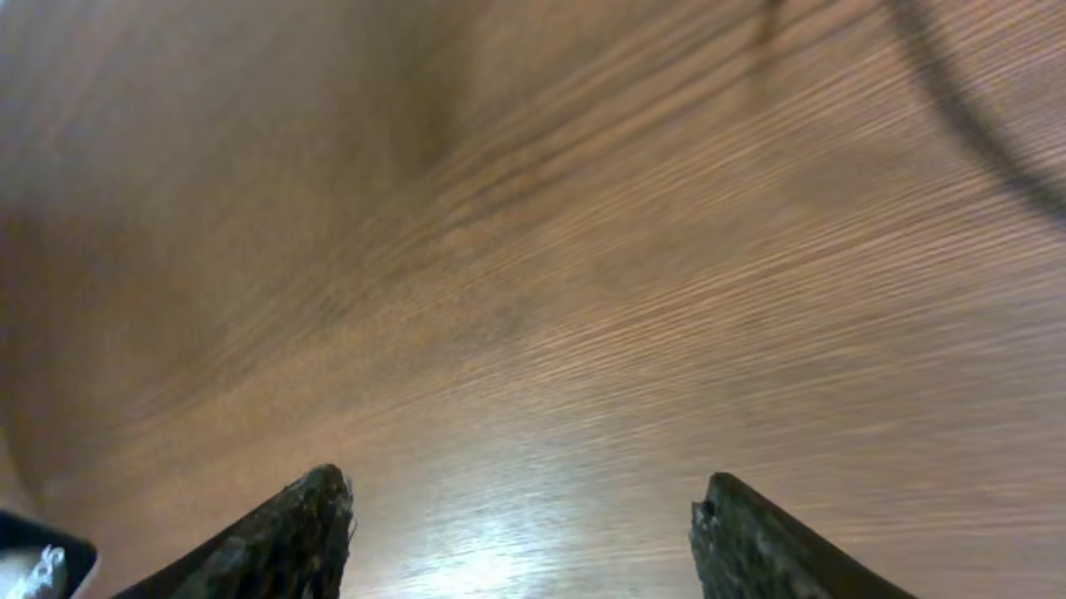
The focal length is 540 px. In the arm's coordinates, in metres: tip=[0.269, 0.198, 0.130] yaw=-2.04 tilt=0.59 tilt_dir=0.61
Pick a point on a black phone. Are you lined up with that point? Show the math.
Black phone: pixel (50, 559)
Going straight down, the gripper lands at: (713, 336)
Gap right in the image ≈ -0.203 m
Gap up in the image ≈ -0.081 m
Image right, in the arm's axes = (cos(yaw), sin(yaw)) = (cos(-2.04), sin(-2.04)) = (-0.452, -0.892)
Image up, in the arm's axes = (-sin(yaw), cos(yaw)) = (0.892, -0.452)
Move = gap right × image right + gap up × image up = -0.203 × (-0.452, -0.892) + (-0.081) × (0.892, -0.452) = (0.020, 0.218) m
Goal = tip + move = (0.269, 0.198) + (0.020, 0.218) = (0.289, 0.416) m
Distance to move = √(0.020² + 0.218²) = 0.219 m
Lined up (within 0.02 m)? 0.219 ≥ 0.02, so no
